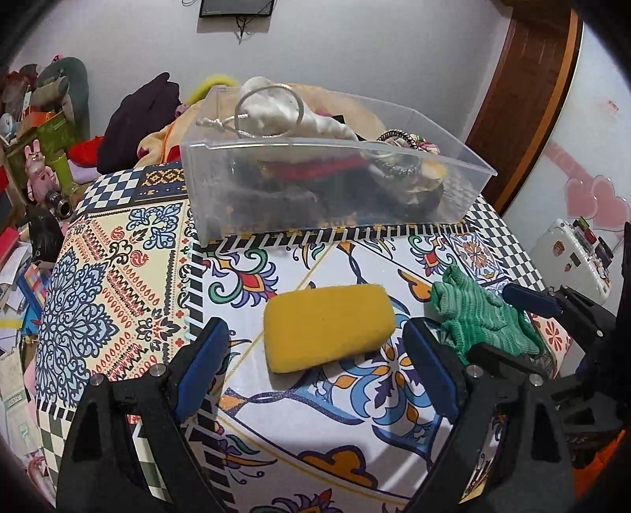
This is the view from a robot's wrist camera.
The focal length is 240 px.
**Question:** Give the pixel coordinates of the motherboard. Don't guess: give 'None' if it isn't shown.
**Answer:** None

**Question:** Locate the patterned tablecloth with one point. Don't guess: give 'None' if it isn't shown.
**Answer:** [118, 284]

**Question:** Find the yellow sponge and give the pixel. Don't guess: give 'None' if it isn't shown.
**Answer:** [329, 328]

